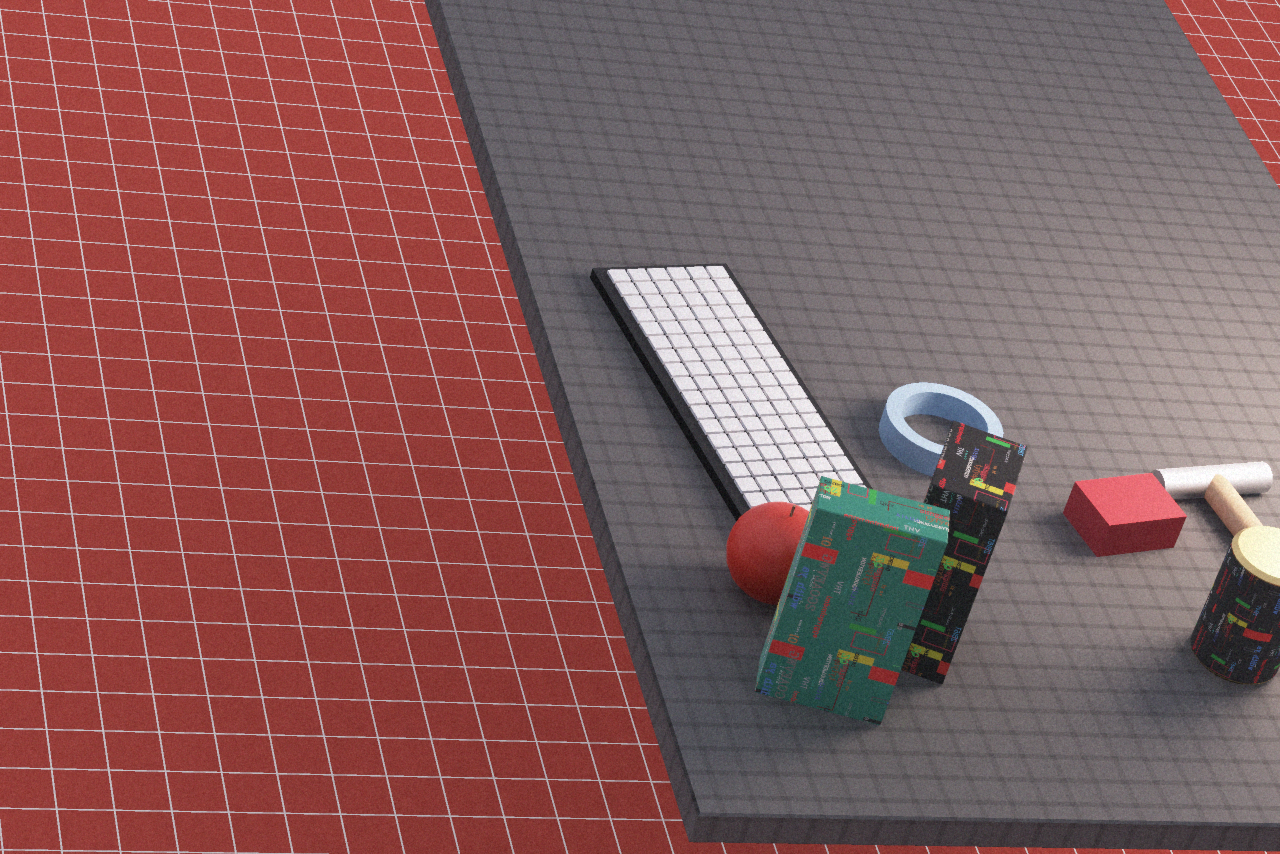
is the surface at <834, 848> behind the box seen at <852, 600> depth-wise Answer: yes
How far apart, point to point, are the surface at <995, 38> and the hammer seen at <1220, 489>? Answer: 0.75 metres
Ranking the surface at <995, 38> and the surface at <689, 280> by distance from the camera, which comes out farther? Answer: the surface at <995, 38>
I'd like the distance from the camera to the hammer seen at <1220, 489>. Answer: 2.99 metres
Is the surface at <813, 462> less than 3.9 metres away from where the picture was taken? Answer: yes
